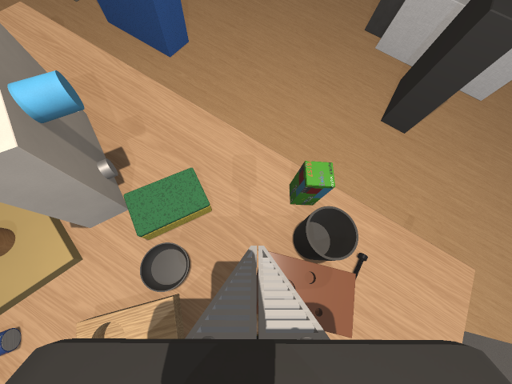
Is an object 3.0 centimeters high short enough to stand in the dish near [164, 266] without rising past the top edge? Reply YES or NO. NO
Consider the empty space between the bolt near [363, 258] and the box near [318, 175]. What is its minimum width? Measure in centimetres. 8.6
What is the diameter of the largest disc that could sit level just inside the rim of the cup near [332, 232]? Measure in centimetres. 5.3
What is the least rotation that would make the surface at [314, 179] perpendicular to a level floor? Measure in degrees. 90
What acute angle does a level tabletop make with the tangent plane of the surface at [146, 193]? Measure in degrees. 0
